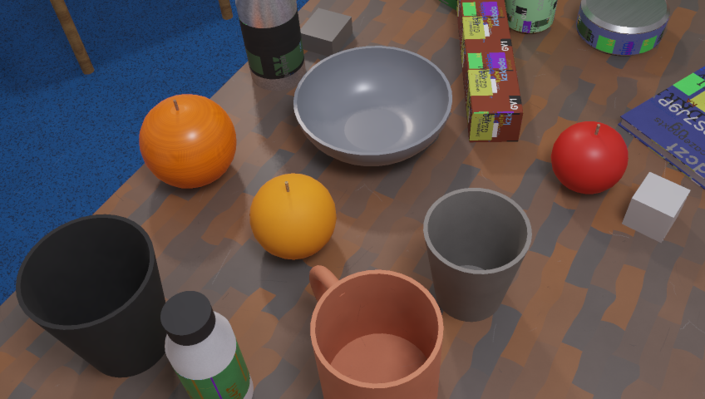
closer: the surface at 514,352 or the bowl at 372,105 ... the surface at 514,352
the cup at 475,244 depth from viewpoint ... 54 cm
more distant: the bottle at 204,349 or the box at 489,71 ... the box
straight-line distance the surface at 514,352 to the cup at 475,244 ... 8 cm
